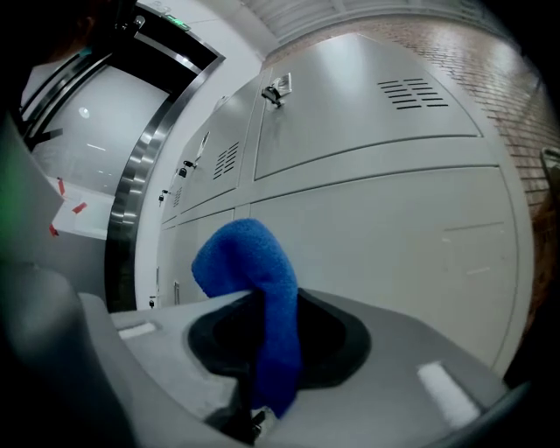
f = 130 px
what depth is the pale door at (x=384, y=236) at
Report lengths in cm. Answer in JSON.
Answer: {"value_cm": 8.0}
what depth is the surface at (x=381, y=182) at
Report lengths in cm. Answer in JSON.
Answer: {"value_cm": 8.6}
Please compute the straight-line distance between the pale door at (x=384, y=236) and the surface at (x=162, y=260). Report lengths in cm. Answer in JSON.
Answer: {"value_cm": 62.4}
Give me the range from the camera to the surface at (x=312, y=264). Report lengths in cm. Answer in JSON.
Answer: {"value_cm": 10.6}
Which of the surface at (x=162, y=260) and the surface at (x=202, y=183) is at the front, depth-wise? Answer in JSON.
Answer: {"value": "surface at (x=202, y=183)"}
Distance of the surface at (x=196, y=297) relative to the surface at (x=367, y=146) (cm)? Answer in JSON.
Answer: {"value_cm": 32.7}
distance camera the surface at (x=313, y=254)
Report lengths in cm. Answer in JSON.
Answer: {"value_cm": 10.7}
